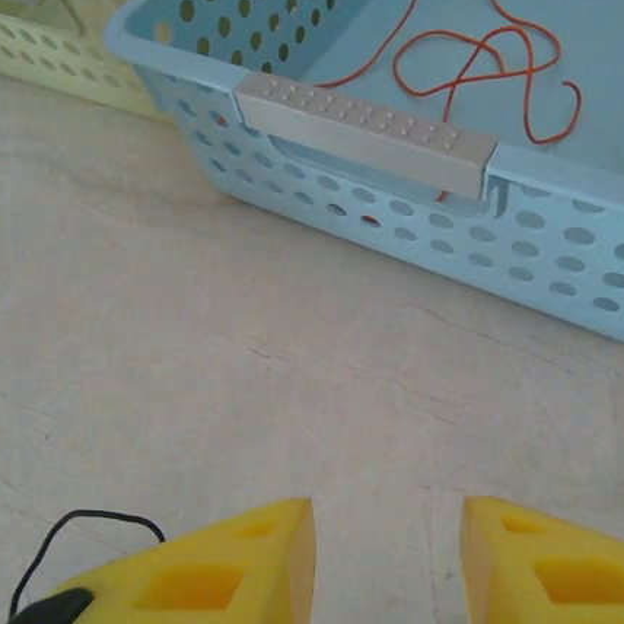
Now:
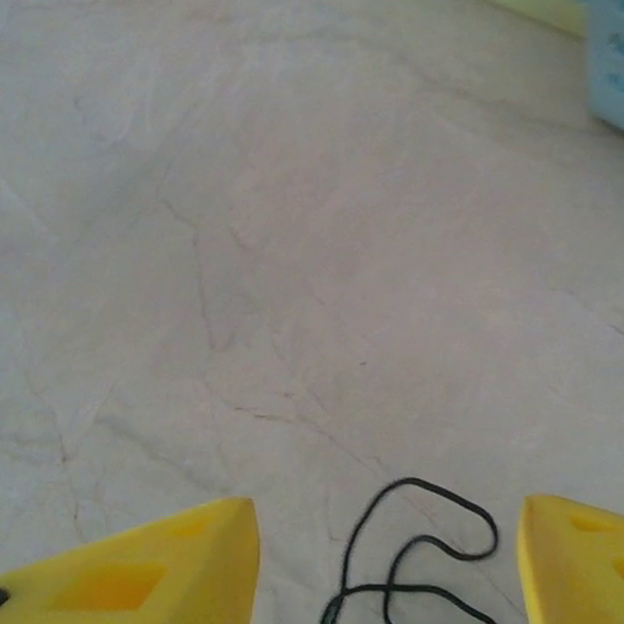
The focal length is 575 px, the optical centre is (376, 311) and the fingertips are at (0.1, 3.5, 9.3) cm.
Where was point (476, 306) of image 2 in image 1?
[142, 361]
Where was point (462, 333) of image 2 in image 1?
[133, 386]
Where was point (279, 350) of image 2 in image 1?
out of view
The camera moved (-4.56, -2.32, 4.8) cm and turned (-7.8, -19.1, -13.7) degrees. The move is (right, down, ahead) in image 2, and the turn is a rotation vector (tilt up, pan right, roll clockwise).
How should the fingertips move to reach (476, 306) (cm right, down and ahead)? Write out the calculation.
Match in image 1: (142, 361)
Lens distortion: small
Corrected for the turn = (142, 361) rotated by (7.8, 19.1, 13.7) degrees = (348, 251)
Shift in x = 348 − 476 = -128 px
Pixels from centre = 348 − 376 = -28 px
Depth = (focal length × move right − pixels from centre × move ahead) / shift = (575 × (-4.56) − (-28) × 4.8) / (-128) = (-2622 − (-134.4)) / (-128) = -2487.6 / (-128) = 19.4 cm
Right of the camera = (x − centre x) × depth / focal length = (476 − 376) × 19.4 / 575 = 3.4 cm
Down from the camera = (y − centre y) × depth / focal length = (306 − 311) × 19.4 / 575 = -0.2 cm
From the fingertips = (right, down, depth) − fingertips = (3.4, -0.2, 19.4) − (0.1, 3.5, 9.3) = (3.3, -3.7, 10.1) cm
Would closing now pinch that exact spot? no
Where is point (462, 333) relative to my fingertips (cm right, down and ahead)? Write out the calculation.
Match in image 1: (133, 386)
Lens distortion: small
Corrected for the turn = (133, 386) rotated by (7.8, 19.1, 13.7) degrees = (336, 272)
Shift in x = 336 − 462 = -126 px
Pixels from centre = 336 − 376 = -40 px
Depth = (focal length × move right − pixels from centre × move ahead) / shift = (575 × (-4.56) − (-40) × 4.8) / (-126) = (-2622 − (-192)) / (-126) = -2430 / (-126) = 19.3 cm
Right of the camera = (x − centre x) × depth / focal length = (462 − 376) × 19.3 / 575 = 2.9 cm
Down from the camera = (y − centre y) × depth / focal length = (333 − 311) × 19.3 / 575 = 0.7 cm
From the fingertips = (right, down, depth) − fingertips = (2.9, 0.7, 19.3) − (0.1, 3.5, 9.3) = (2.8, -2.8, 10.0) cm
Would closing now pinch that exact spot? no
